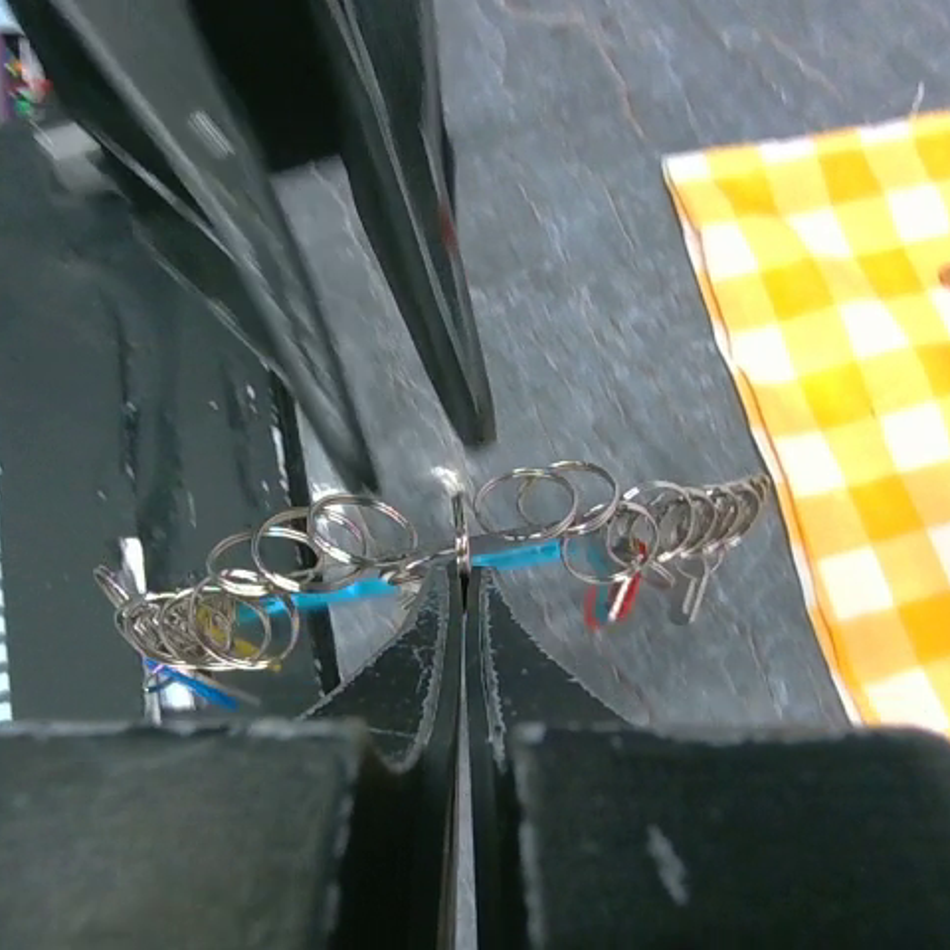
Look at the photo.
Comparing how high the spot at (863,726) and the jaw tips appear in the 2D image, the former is lower.
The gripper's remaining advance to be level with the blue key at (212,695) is 1.8 inches.
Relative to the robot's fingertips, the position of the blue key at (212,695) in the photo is lower.
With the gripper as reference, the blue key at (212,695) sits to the left.
